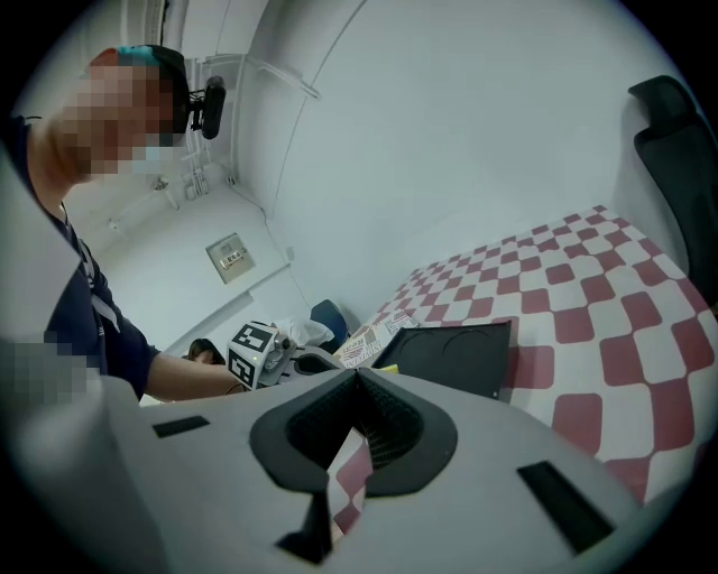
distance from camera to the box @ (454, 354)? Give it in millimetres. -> About 248mm
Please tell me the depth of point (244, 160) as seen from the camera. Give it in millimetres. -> About 1754mm
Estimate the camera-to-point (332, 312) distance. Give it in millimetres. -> About 1860mm
